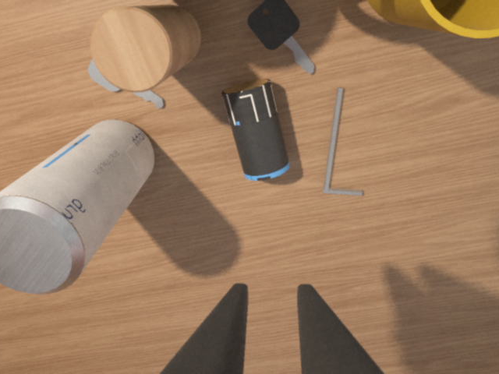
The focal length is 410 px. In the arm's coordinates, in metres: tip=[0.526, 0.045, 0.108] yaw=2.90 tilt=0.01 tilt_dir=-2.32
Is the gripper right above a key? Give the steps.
Key: at (278, 29)
Where the gripper would land: (272, 157)
Gap right in the picture ≈ 0.005 m
Gap up in the picture ≈ 0.077 m
Picture right, in the arm's axes = (cos(yaw), sin(yaw)) = (cos(2.90), sin(2.90)) = (-0.971, 0.239)
Picture up, in the arm's axes = (-sin(yaw), cos(yaw)) = (-0.239, -0.971)
Move = gap right × picture right + gap up × picture up = 0.005 × (-0.971, 0.239) + 0.077 × (-0.239, -0.971) = (-0.023, -0.074) m
New position = tip + move = (0.526, 0.045) + (-0.023, -0.074) = (0.503, -0.029) m
Distance to move = √((-0.023)² + (-0.074)²) = 0.077 m
Lined up (within 0.02 m)? 0.077 ≥ 0.02, so no
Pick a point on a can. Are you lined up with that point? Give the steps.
Can: at (61, 209)
Where the gripper would land: (272, 157)
Gap right in the picture ≈ -0.093 m
Gap up in the picture ≈ 0.011 m, after correcting for the viewing angle (in raw pixels, the point is below the landing spot)
Picture right, in the arm's axes = (cos(yaw), sin(yaw)) = (cos(2.90), sin(2.90)) = (-0.971, 0.239)
Picture up, in the arm's axes = (-sin(yaw), cos(yaw)) = (-0.239, -0.971)
Move = gap right × picture right + gap up × picture up = -0.093 × (-0.971, 0.239) + 0.011 × (-0.239, -0.971) = (0.088, -0.033) m
New position = tip + move = (0.526, 0.045) + (0.088, -0.033) = (0.614, 0.012) m
Distance to move = √(0.088² + (-0.033)²) = 0.094 m
Lined up (within 0.02 m)? 0.094 ≥ 0.02, so no
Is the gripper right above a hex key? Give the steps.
Hex key: at (332, 149)
Where the gripper would land: (272, 157)
Gap right in the picture ≈ 0.044 m
Gap up in the picture ≈ -0.005 m
Picture right, in the arm's axes = (cos(yaw), sin(yaw)) = (cos(2.90), sin(2.90)) = (-0.971, 0.239)
Picture up, in the arm's axes = (-sin(yaw), cos(yaw)) = (-0.239, -0.971)
Move = gap right × picture right + gap up × picture up = 0.044 × (-0.971, 0.239) + (-0.005) × (-0.239, -0.971) = (-0.042, 0.015) m
New position = tip + move = (0.526, 0.045) + (-0.042, 0.015) = (0.484, 0.060) m
Distance to move = √((-0.042)² + 0.015²) = 0.045 m
Lined up (within 0.02 m)? 0.045 ≥ 0.02, so no
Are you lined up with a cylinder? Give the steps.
Cylinder: at (143, 44)
Where the gripper would land: (272, 157)
Gap right in the picture ≈ -0.059 m
Gap up in the picture ≈ 0.076 m
Picture right, in the arm's axes = (cos(yaw), sin(yaw)) = (cos(2.90), sin(2.90)) = (-0.971, 0.239)
Picture up, in the arm's axes = (-sin(yaw), cos(yaw)) = (-0.239, -0.971)
Move = gap right × picture right + gap up × picture up = -0.059 × (-0.971, 0.239) + 0.076 × (-0.239, -0.971) = (0.039, -0.088) m
New position = tip + move = (0.526, 0.045) + (0.039, -0.088) = (0.565, -0.043) m
Distance to move = √(0.039² + (-0.088)²) = 0.096 m
Lined up (within 0.02 m)? 0.096 ≥ 0.02, so no
